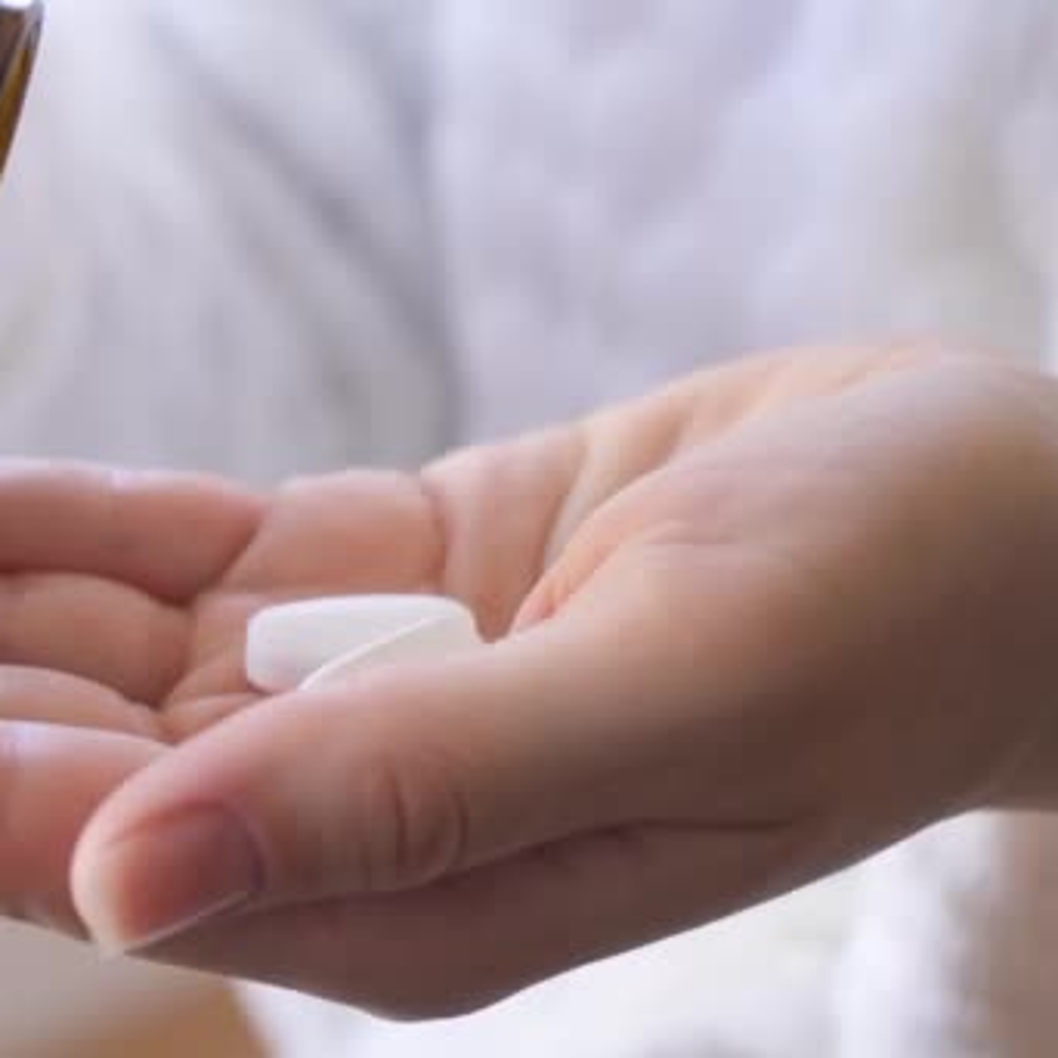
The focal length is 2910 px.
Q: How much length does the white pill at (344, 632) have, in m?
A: 0.021 m.
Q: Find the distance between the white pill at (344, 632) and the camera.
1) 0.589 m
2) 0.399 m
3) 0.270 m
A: 3) 0.270 m
